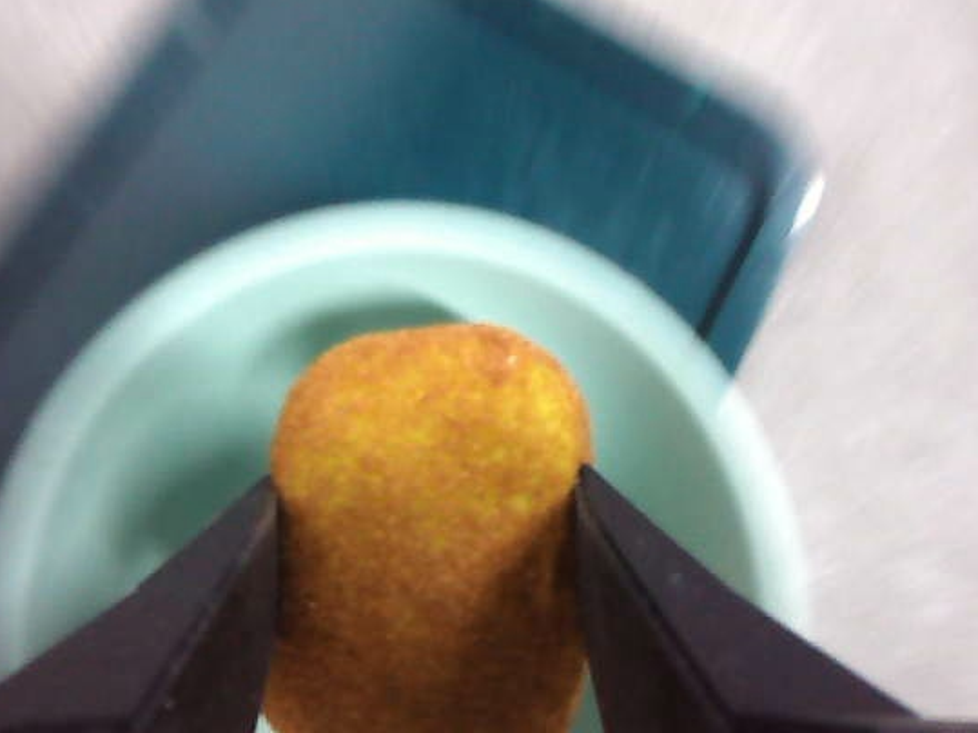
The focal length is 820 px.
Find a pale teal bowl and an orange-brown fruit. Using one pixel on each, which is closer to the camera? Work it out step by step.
Pale teal bowl: pixel (138, 479), depth ≈ 17.2 cm
Orange-brown fruit: pixel (434, 443), depth ≈ 10.5 cm
Depths: 10.5 < 17.2
Closer: orange-brown fruit
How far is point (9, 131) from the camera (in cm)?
20.6
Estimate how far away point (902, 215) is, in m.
0.223
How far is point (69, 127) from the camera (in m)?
0.208
